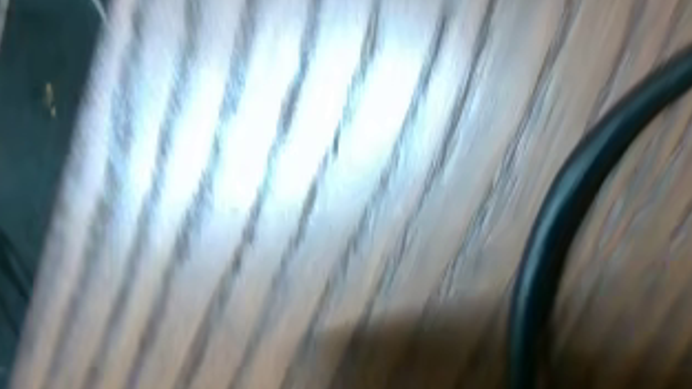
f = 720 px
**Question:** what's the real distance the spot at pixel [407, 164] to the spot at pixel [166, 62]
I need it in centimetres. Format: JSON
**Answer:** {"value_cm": 4.3}

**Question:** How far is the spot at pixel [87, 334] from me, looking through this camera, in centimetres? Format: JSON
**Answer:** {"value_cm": 13.5}

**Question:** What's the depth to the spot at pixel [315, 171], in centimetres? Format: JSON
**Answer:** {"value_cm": 11.3}

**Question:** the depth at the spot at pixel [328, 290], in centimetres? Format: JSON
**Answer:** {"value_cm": 11.6}

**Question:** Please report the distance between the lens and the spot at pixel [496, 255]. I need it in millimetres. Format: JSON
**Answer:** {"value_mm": 104}

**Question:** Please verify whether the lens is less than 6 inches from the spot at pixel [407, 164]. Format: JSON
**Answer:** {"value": true}

